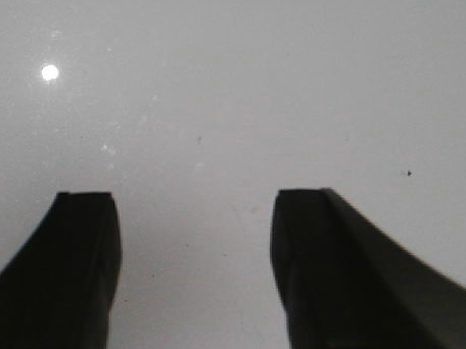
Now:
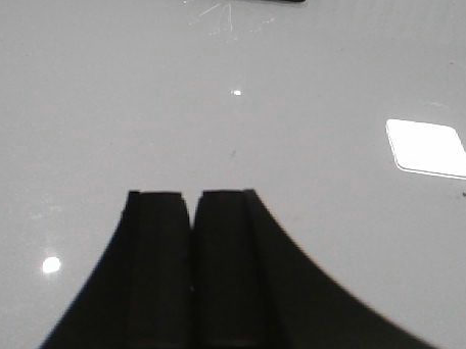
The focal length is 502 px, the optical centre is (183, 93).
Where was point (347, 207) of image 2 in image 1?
hidden
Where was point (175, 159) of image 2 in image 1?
[145, 151]
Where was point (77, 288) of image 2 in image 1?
hidden
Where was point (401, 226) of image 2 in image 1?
hidden
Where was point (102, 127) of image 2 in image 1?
[72, 114]
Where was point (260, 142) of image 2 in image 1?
[227, 121]
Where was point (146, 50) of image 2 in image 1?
out of view
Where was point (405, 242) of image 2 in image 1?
hidden
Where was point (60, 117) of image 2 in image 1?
[29, 105]
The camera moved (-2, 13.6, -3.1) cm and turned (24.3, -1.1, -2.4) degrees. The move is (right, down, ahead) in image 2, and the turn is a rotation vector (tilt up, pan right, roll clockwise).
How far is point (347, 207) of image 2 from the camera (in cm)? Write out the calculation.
Same point in image 1: hidden, so can't triangulate
Depth ≈ 31.2 cm
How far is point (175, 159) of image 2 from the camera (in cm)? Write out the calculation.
Same point in image 1: (145, 151)
Lens distortion: small
Corrected for the turn = (145, 151) rotated by (-24.3, 1.1, 2.4) degrees = (142, 391)
Shift in y = 391 − 159 = 232 px
Pixels from centre = 391 − 93 = 298 px
Depth = (focal length × move down − pixels from centre × move ahead) / shift = (502 × 13.6 − 298 × (-3.1)) / 232 = (6827.2 − (-923.8)) / 232 = 7751 / 232 = 33.4 cm
